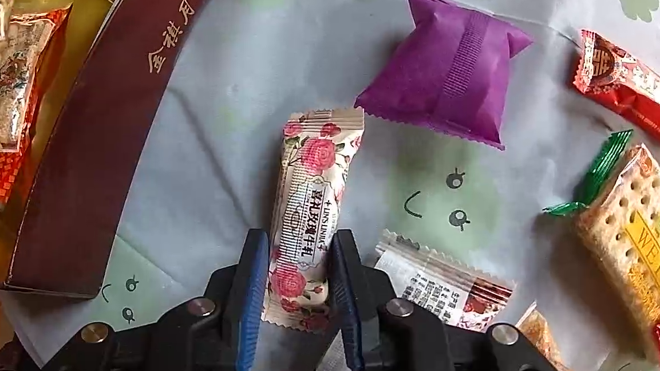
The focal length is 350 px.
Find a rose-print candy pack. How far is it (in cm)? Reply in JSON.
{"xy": [321, 142], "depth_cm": 12.5}
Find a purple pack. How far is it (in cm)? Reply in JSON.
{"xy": [445, 78], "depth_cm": 11.0}
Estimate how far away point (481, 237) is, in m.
0.11
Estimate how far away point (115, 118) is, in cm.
14.1
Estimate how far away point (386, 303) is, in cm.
7.6
